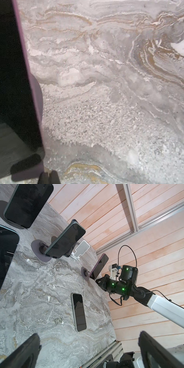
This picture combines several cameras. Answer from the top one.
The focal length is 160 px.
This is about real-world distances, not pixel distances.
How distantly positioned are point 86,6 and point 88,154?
5.84 inches

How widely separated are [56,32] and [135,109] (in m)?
0.111

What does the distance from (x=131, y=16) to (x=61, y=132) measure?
0.146m

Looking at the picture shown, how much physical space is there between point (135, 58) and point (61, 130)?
0.108 m

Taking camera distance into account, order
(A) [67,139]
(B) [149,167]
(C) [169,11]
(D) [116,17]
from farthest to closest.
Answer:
(C) [169,11] > (D) [116,17] > (B) [149,167] > (A) [67,139]

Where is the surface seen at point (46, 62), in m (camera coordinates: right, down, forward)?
(-0.046, -0.028, 0.156)

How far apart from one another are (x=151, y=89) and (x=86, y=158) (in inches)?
3.77

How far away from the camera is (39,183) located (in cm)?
7.7

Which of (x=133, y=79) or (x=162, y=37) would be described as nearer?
(x=133, y=79)

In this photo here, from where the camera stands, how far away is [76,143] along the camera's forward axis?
0.152m

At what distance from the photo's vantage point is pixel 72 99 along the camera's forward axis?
0.158 metres

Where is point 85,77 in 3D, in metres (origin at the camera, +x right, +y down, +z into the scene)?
(-0.008, -0.014, 0.167)

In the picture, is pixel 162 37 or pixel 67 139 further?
pixel 162 37

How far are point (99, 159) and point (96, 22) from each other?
0.442 feet

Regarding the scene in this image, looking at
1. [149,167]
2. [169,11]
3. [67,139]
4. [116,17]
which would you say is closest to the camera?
[67,139]

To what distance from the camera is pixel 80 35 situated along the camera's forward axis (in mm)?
174

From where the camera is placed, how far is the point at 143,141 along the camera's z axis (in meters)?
0.175

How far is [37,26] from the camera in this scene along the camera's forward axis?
6.31 inches

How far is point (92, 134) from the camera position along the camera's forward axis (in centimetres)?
15.9

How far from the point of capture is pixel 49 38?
16.2 cm

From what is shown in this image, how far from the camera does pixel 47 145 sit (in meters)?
0.142

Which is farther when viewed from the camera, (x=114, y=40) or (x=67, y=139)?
(x=114, y=40)

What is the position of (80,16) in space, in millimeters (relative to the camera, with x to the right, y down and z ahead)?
(-14, -79, 178)
